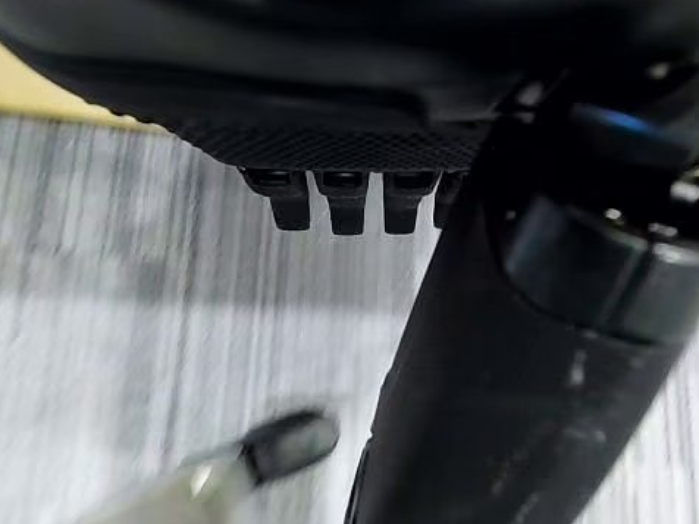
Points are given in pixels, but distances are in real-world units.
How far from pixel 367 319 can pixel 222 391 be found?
21.1cm

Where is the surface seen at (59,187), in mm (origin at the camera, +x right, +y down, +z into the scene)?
(-378, -96, 628)

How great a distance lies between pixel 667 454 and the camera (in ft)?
2.12

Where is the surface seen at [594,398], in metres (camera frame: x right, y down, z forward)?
(0.032, 0.018, 0.055)

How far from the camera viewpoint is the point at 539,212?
48 millimetres

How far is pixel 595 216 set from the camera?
0.05 meters

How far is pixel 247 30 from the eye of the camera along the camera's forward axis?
44mm

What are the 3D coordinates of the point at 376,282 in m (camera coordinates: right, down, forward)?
(0.040, 0.031, 0.638)

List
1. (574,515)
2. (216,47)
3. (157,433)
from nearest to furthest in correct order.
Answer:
(216,47)
(574,515)
(157,433)

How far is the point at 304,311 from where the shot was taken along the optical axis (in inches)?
24.26

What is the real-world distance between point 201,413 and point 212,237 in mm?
232

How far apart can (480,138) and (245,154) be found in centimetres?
4.1

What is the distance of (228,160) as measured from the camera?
0.09 metres

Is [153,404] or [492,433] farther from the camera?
[153,404]

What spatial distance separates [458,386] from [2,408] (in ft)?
2.19

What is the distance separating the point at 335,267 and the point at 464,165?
0.56 metres

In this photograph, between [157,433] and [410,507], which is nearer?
[410,507]

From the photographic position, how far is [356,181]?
0.14 meters

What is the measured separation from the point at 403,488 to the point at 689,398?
2.702ft

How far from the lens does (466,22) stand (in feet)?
0.15

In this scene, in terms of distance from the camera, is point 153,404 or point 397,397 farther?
point 153,404

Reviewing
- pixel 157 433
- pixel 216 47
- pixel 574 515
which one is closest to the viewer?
pixel 216 47

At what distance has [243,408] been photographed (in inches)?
22.70
